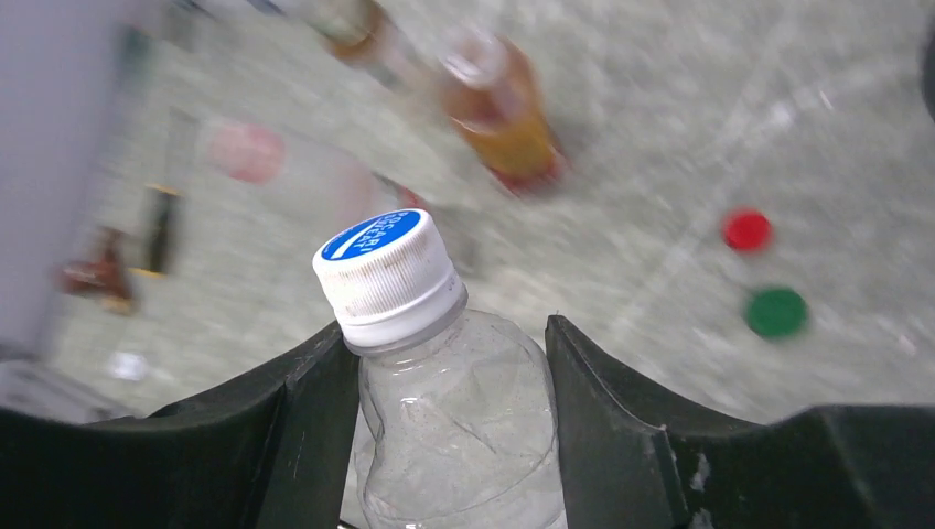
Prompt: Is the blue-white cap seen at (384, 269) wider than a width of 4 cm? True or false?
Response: False

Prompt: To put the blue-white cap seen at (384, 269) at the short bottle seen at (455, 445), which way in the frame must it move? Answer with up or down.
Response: Down

